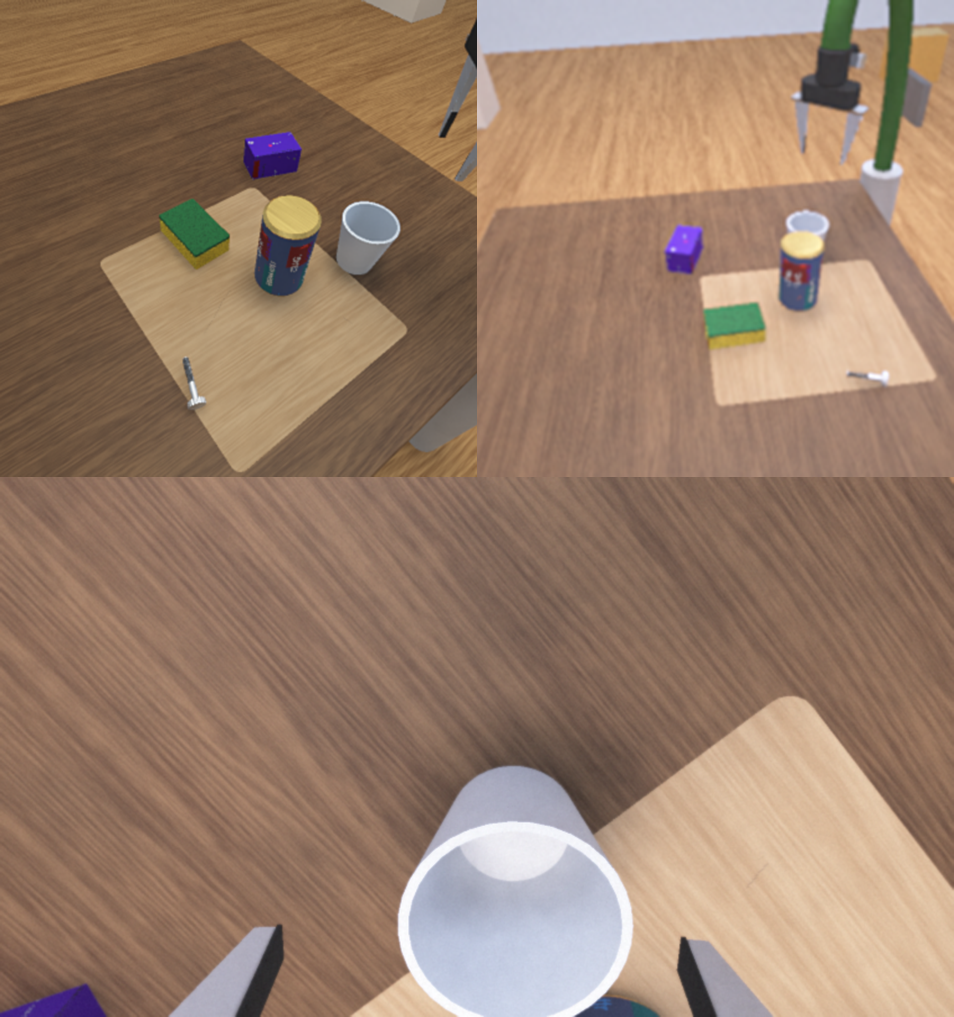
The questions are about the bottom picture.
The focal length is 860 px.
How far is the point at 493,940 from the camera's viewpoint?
1.006 ft

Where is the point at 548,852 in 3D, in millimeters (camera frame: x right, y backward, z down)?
(28, -336, 41)

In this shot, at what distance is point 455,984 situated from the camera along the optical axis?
278 mm

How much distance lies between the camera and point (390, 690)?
1.058 feet

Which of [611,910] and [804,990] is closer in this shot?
[611,910]

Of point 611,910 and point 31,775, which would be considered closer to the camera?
point 611,910

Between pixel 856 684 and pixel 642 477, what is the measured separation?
0.11 meters

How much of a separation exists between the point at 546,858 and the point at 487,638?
8.9 centimetres

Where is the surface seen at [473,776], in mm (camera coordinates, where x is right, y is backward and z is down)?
(-1, -332, 12)

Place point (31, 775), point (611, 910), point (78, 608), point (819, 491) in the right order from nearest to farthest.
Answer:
point (611, 910) → point (819, 491) → point (78, 608) → point (31, 775)

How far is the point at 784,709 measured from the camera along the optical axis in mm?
320

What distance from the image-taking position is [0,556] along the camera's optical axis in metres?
0.31

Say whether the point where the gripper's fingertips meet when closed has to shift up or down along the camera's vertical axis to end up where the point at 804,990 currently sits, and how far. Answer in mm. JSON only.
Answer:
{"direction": "down", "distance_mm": 66}

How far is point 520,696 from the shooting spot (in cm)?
32.2

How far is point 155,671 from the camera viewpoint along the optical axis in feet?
1.06

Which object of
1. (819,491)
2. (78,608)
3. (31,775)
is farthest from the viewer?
(31,775)

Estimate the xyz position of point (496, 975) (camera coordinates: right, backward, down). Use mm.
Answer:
(7, -291, 77)

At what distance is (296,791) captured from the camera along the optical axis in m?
0.34

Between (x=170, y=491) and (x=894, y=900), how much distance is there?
0.32 m

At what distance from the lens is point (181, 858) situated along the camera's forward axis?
1.139 ft

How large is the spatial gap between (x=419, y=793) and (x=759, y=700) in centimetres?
13.3

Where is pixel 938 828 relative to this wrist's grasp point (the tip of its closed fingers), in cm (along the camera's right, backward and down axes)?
(17.7, -18.3, -0.3)

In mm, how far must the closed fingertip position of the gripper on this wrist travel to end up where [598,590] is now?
188

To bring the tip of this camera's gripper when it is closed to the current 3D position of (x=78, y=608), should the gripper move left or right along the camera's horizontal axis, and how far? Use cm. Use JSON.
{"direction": "left", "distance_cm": 14.7}

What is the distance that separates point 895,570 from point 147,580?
267 mm
